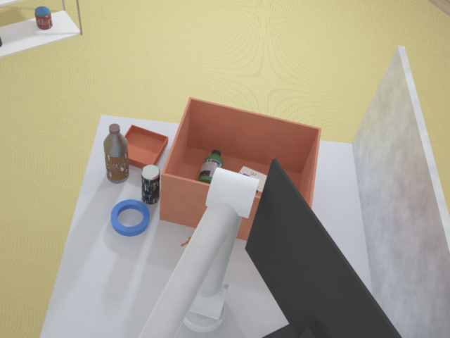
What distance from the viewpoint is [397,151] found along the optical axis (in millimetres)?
1373

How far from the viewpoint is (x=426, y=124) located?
111.75 inches

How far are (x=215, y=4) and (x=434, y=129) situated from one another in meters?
1.548

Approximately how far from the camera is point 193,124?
1593 mm

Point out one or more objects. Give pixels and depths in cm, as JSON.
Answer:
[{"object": "bottle", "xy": [116, 155], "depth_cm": 145.5}]

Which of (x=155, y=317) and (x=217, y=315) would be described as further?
(x=217, y=315)

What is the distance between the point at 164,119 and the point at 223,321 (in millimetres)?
1480

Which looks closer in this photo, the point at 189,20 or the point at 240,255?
the point at 240,255

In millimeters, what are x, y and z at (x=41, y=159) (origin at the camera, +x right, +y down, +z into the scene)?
(-854, -44, 2382)

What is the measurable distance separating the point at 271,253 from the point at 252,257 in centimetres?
12.0

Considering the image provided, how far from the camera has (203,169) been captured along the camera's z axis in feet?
5.114

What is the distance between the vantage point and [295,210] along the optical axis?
39.74 inches

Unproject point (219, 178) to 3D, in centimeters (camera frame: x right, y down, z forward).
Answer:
(-1.3, 2.0, 107.8)

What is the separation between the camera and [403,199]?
51.13 inches

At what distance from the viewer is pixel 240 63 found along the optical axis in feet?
9.732

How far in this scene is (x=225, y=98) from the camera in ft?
9.092

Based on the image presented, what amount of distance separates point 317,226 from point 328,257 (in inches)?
2.40

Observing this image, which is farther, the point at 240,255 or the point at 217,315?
the point at 240,255
